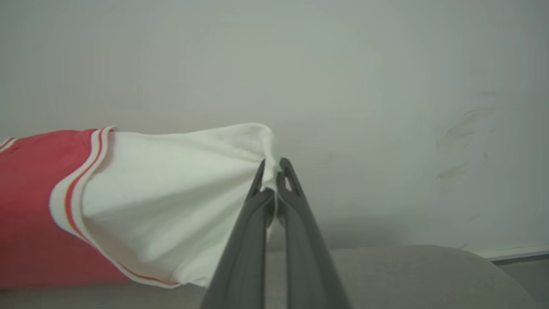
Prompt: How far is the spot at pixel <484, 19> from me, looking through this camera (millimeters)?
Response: 239 mm

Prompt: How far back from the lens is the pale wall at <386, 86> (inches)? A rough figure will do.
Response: 11 in

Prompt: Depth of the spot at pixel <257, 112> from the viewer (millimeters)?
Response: 292 mm

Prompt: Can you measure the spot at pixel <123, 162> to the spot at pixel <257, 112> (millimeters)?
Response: 169 mm

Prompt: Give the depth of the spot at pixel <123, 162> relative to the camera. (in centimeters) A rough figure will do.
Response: 18 cm

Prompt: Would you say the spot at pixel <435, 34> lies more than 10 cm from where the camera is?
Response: yes

